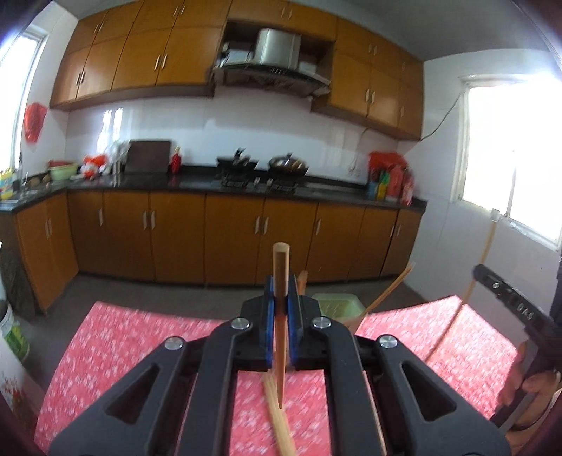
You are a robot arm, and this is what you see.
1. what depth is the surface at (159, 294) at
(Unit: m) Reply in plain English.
In camera coordinates, the surface at (159, 294) has a depth of 1.308 metres.
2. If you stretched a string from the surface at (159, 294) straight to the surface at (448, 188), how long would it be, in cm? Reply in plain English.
The surface at (159, 294) and the surface at (448, 188) are 249.6 centimetres apart.
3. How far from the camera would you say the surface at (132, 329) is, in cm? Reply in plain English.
Seen from the camera, the surface at (132, 329) lies at a depth of 34.5 centimetres.
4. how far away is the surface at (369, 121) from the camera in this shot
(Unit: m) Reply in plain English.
The camera is separated from the surface at (369, 121) by 1.642 metres.
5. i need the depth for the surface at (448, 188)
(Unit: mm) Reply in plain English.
The surface at (448, 188) appears at a camera distance of 1468 millimetres.
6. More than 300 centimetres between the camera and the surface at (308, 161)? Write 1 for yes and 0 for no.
0
